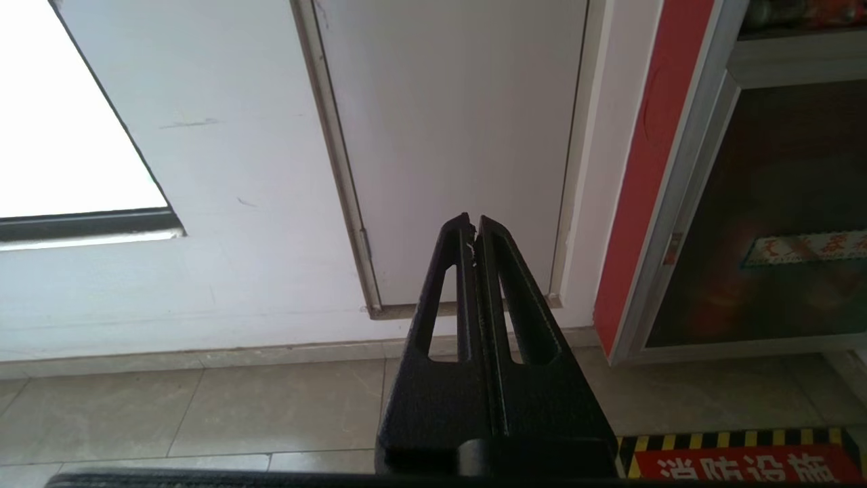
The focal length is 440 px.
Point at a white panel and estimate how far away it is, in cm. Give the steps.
Location: (446, 135)
Edges: (347, 152), (567, 152)
Apparent size = 567 - 347 = 220 px
True size: about 50.7 cm
Depth = focal length * true size / apparent size = 440 * 50.7 / 220 = 101.4 cm
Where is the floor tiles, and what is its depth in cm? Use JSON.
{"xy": [204, 406], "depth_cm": 136.6}
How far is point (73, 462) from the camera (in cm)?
125.5
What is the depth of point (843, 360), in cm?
129.1
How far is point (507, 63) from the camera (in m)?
0.90
